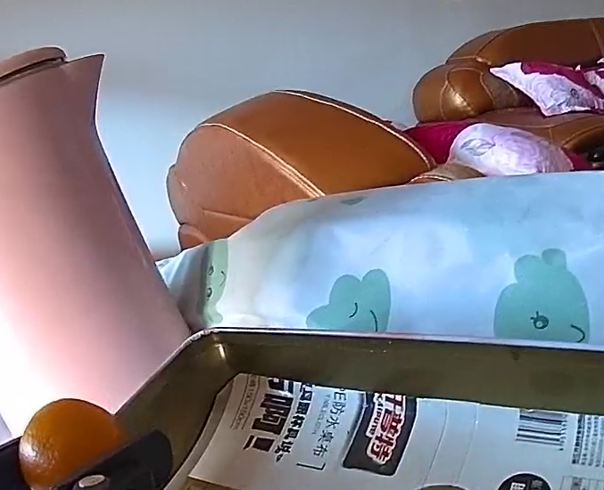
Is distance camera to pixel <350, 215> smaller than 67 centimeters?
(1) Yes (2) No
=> 1
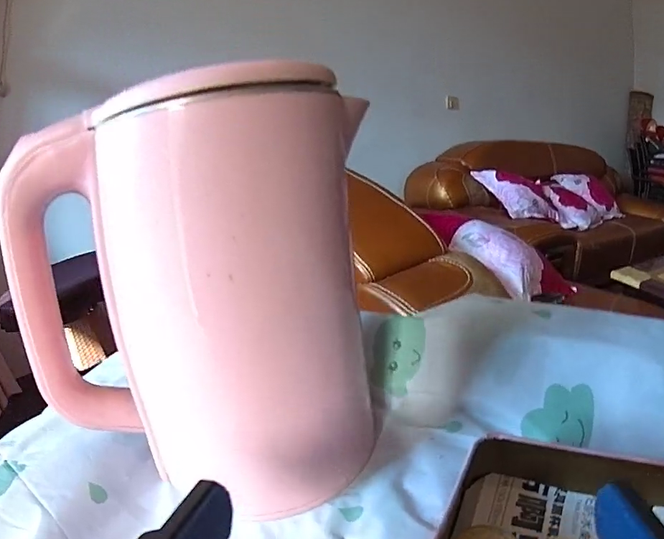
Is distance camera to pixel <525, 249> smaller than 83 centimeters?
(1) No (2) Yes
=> 1
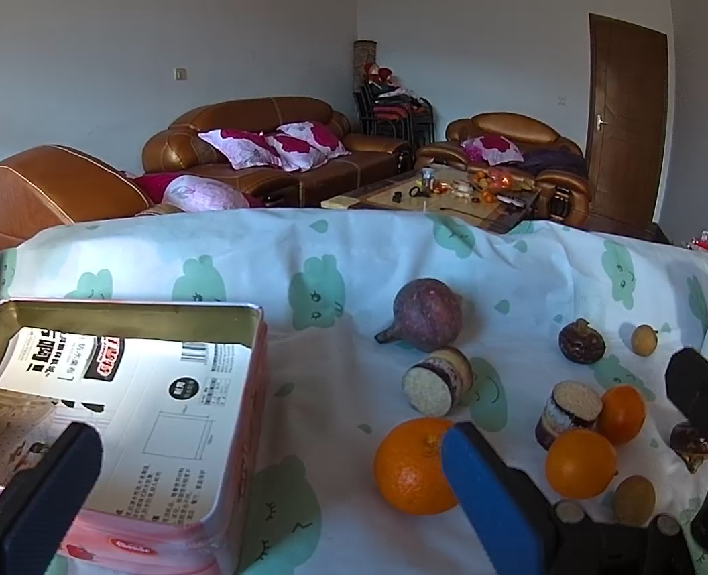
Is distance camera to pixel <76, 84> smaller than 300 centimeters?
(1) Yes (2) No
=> 1
